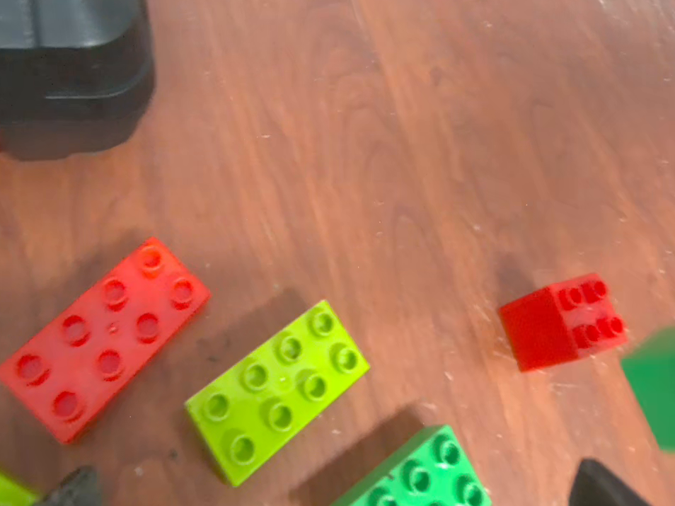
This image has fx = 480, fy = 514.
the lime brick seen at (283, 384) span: 6.3 centimetres.
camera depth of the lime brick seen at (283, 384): 17.7 centimetres.
